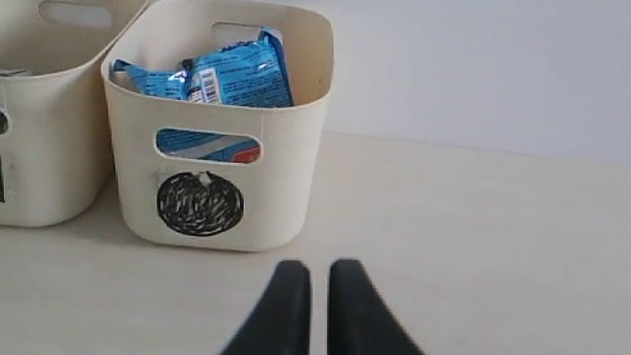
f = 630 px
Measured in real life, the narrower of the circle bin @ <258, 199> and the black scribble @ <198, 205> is the black scribble.
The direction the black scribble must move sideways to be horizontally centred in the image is right.
